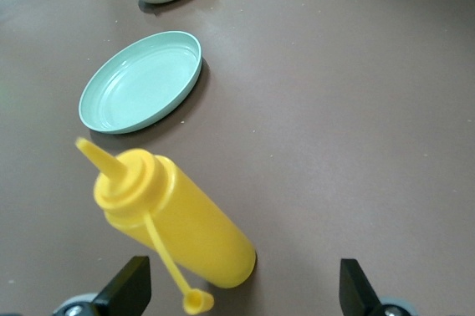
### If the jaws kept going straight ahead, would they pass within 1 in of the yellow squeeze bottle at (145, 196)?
no

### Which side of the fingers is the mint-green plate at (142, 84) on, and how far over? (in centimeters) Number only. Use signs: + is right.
-17.6

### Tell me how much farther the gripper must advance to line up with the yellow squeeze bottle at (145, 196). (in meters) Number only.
0.007

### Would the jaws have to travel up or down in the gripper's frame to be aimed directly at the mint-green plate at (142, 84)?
up

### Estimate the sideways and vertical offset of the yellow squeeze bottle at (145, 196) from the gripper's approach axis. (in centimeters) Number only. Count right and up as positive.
[-5.3, 3.4]

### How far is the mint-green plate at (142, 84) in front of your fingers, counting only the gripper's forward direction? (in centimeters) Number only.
33.5

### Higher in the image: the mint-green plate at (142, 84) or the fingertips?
the mint-green plate at (142, 84)

